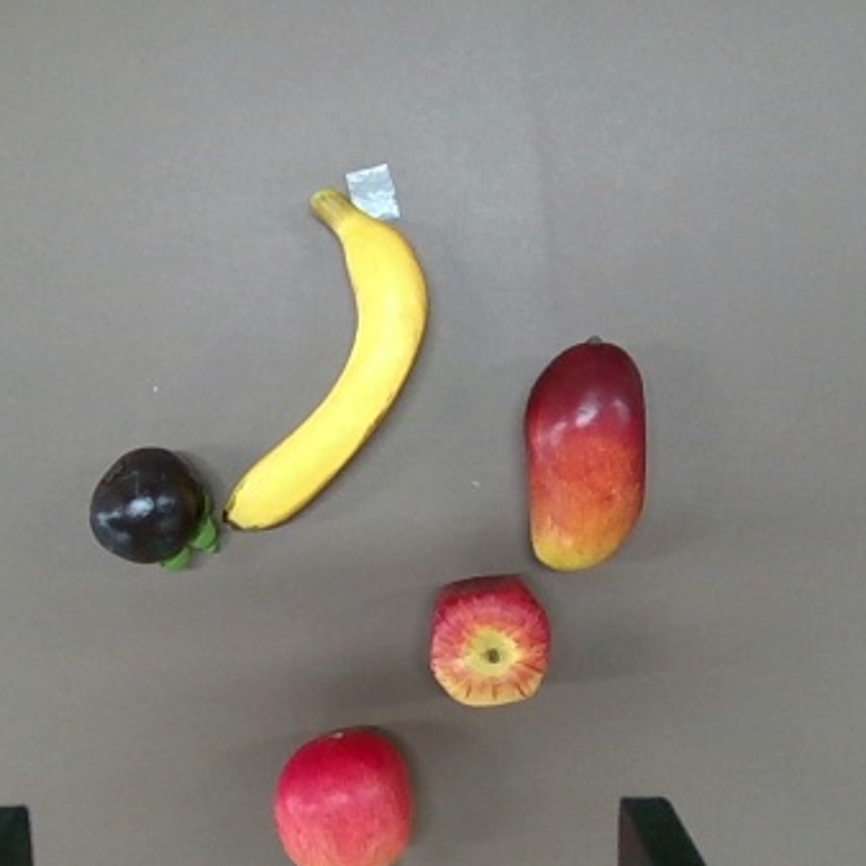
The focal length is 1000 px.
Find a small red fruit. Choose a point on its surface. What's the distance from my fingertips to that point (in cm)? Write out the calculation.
Where the fingertips would meet: pixel (332, 824), depth ≈ 16.4 cm
Small red fruit: pixel (344, 808), depth ≈ 52.2 cm
Forward = object depth - fingertip depth = 52.2 - 16.4 = 35.8 cm
Right of the fingertips ≈ -1.6 cm
Down from the fingertips ≈ 12.7 cm
Total distance = √(forward² + right² + down²) = √(35.8² + (-1.6)² + 12.7²) = 38.0 cm
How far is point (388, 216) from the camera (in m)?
0.54
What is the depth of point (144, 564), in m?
0.54
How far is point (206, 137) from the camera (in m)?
0.54
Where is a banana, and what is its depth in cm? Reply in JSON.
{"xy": [293, 475], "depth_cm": 52.9}
